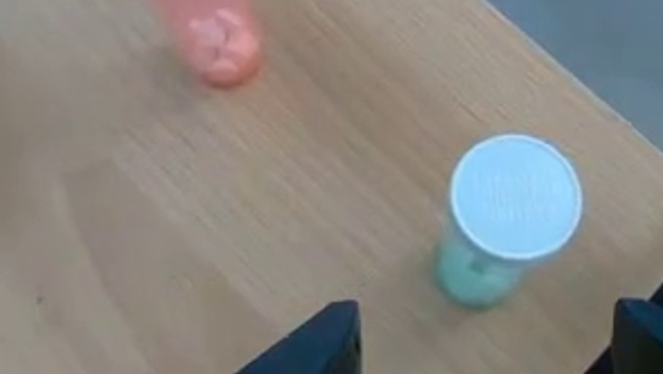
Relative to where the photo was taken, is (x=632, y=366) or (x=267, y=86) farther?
(x=267, y=86)

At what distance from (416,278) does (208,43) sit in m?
0.085

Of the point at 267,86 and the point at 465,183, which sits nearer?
the point at 465,183

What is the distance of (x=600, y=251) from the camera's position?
198 millimetres

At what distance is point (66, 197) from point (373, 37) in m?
0.099

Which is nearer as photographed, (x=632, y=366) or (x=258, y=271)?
(x=632, y=366)

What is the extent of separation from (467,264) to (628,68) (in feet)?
4.186

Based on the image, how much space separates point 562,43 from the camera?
1.342 m

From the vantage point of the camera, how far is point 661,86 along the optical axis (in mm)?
1303

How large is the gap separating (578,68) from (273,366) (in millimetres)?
1344

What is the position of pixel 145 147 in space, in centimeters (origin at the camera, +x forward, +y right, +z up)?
(21.6, -5.2, 1.1)

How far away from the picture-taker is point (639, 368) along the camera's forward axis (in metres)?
0.090

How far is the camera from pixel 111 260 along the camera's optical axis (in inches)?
8.10

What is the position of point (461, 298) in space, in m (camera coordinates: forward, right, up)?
(0.194, 0.035, -0.030)

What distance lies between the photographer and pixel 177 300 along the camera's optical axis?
201mm

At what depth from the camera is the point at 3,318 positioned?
0.202 m

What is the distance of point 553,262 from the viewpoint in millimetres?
198

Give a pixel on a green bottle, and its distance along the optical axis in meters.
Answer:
(508, 215), 0.140 meters
